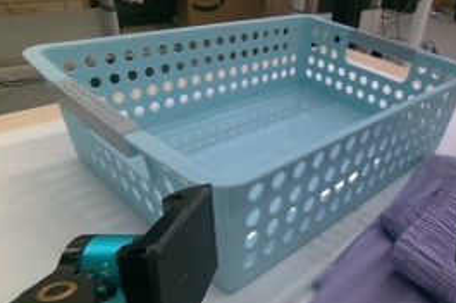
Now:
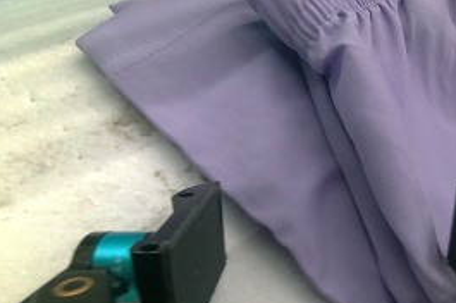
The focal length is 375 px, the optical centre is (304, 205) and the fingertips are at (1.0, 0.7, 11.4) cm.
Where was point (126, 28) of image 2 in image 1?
[331, 295]
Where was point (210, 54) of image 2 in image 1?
[382, 299]
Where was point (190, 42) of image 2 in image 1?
[367, 294]
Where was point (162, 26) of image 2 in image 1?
[349, 288]
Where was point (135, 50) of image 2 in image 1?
out of view
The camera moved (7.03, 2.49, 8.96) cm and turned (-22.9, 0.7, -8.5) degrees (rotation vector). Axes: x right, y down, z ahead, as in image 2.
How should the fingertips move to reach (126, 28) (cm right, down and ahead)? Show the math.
Same point in image 1: (331, 295)
Lens distortion: small
Without the rotation = (331, 295) rotated by (22.9, -0.7, 8.5) degrees = (324, 146)
Disparity in x = 324 − 126 = 198 px
Pixels from centre = 324 − 304 = 20 px
Depth = (focal length × move right − pixels from centre × move ahead) ÷ disparity = (375 × 7.03 − 20 × 8.96) ÷ 198 = (2636.25 − 179.2) ÷ 198 = 2457.05 ÷ 198 = 12.4 cm
Right of the camera = (x − centre x) × depth ÷ focal length = (126 − 304) × 12.4 ÷ 375 = -5.9 cm
Down from the camera = (y − centre y) × depth ÷ focal length = (28 − 205) × 12.4 ÷ 375 = -5.9 cm
From the fingertips = (right, down, depth) − fingertips = (-5.9, -5.9, 12.4) − (1.0, 0.7, 11.4) = (-6.9, -6.6, 1.0) cm
Would the fingertips close on that exact spot? no
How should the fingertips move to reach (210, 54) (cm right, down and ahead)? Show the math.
Same point in image 1: (382, 299)
Lens distortion: small
Without the rotation = (382, 299) rotated by (22.9, -0.7, 8.5) degrees = (372, 157)
Disparity in x = 372 − 210 = 162 px
Pixels from centre = 372 − 304 = 68 px
Depth = (focal length × move right − pixels from centre × move ahead) ÷ disparity = (375 × 7.03 − 68 × 8.96) ÷ 162 = (2636.25 − 609.28) ÷ 162 = 2026.97 ÷ 162 = 12.5 cm
Right of the camera = (x − centre x) × depth ÷ focal length = (210 − 304) × 12.5 ÷ 375 = -3.1 cm
Down from the camera = (y − centre y) × depth ÷ focal length = (54 − 205) × 12.5 ÷ 375 = -5.0 cm
From the fingertips = (right, down, depth) − fingertips = (-3.1, -5.0, 12.5) − (1.0, 0.7, 11.4) = (-4.1, -5.7, 1.1) cm
Would the fingertips close on that exact spot? no
